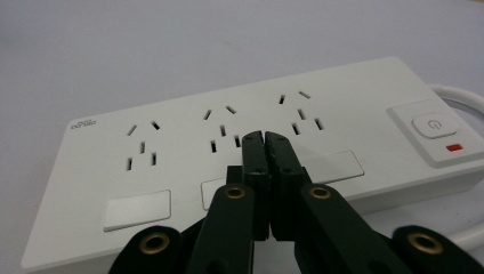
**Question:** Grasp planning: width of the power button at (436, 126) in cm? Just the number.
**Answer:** 1.9

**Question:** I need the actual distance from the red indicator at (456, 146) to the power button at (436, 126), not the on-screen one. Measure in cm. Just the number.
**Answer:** 1.2

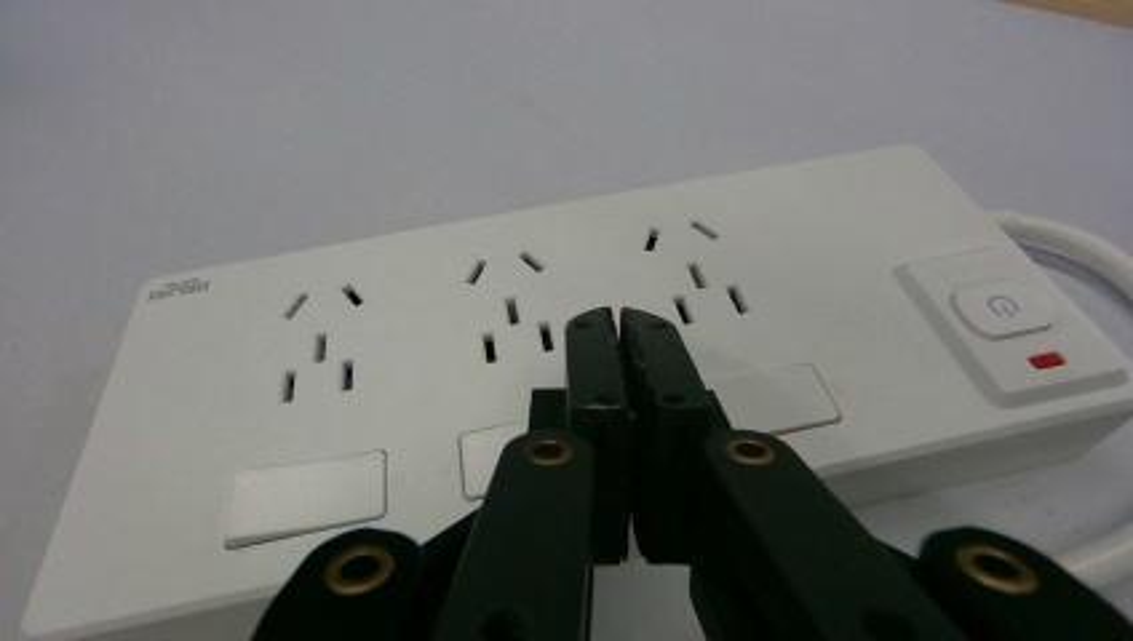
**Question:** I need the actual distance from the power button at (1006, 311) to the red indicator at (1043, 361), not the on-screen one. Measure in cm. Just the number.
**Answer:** 1.3

